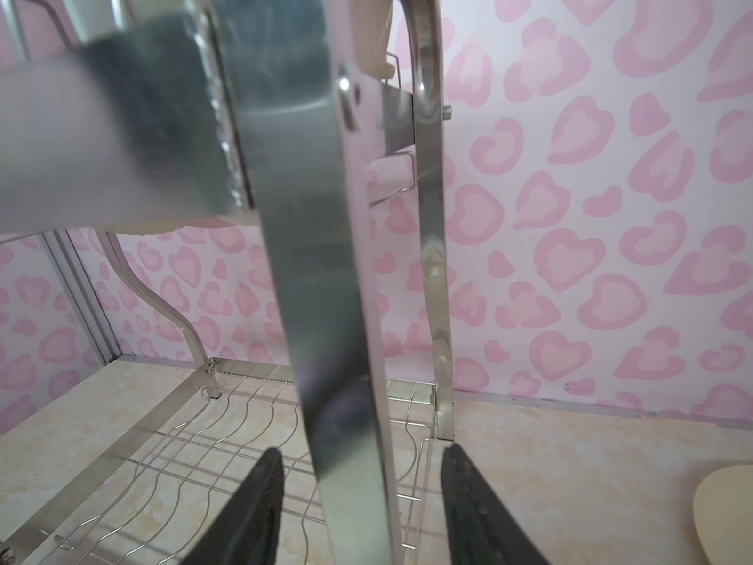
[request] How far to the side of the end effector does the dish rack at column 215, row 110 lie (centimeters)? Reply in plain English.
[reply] The left/right gap between the gripper fingers and the dish rack at column 215, row 110 measures 2.2 centimeters left.
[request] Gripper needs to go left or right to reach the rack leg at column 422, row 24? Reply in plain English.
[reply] The lateral correction needed for the rack leg at column 422, row 24 is to the right.
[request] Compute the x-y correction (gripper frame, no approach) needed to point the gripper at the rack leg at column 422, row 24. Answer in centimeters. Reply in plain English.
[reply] In the tool frame, pointing the fingers straight at the rack leg at column 422, row 24 calls for a shift of 4.0 centimeters right and 13.1 centimeters up.
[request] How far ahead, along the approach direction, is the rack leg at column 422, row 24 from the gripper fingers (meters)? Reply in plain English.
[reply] In the pointing direction, the distance still to close between the jaws and the rack leg at column 422, row 24 is 0.164 meters.
